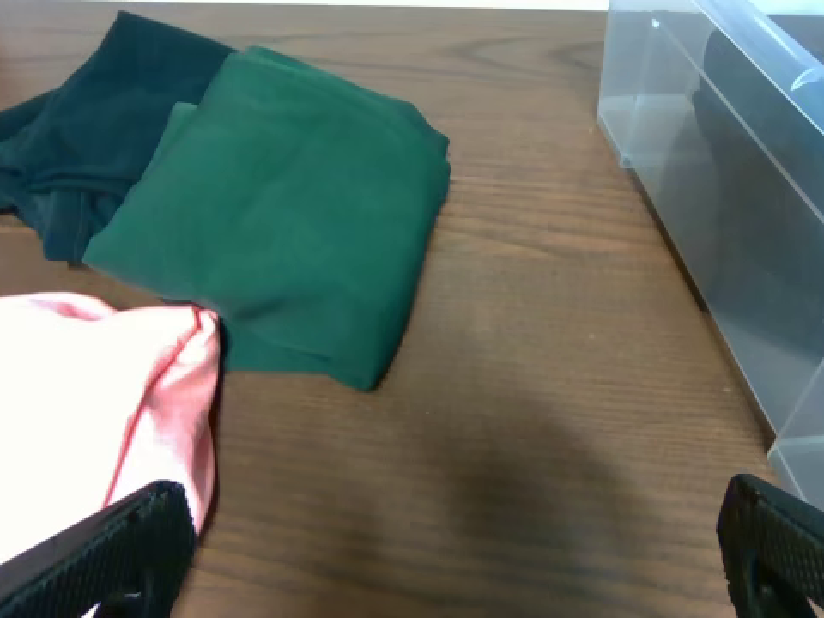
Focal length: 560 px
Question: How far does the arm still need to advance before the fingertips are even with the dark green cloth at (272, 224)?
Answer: 15.9 centimetres

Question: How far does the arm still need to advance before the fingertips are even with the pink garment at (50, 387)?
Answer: 9.7 centimetres

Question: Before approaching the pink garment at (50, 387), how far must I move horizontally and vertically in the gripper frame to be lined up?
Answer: left by 14.2 centimetres and down by 4.1 centimetres

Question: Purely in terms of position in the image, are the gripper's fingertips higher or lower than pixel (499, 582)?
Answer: higher

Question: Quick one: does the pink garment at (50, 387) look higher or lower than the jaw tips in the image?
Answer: higher

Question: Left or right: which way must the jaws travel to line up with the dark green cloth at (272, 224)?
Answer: left

